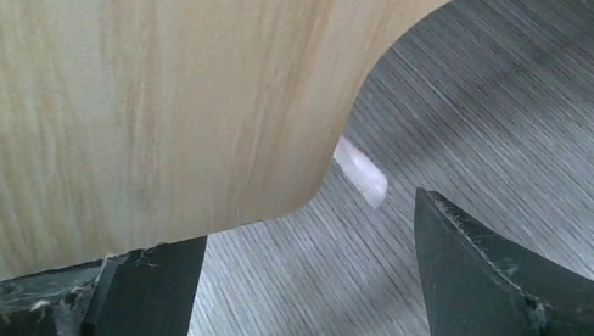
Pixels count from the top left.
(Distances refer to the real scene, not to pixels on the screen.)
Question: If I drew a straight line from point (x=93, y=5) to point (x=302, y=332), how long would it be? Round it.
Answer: Roughly 6 in

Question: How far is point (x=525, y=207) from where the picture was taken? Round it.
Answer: Roughly 8 in

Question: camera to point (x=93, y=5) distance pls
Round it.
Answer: Roughly 2 in

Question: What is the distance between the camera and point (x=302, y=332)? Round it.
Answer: Roughly 8 in

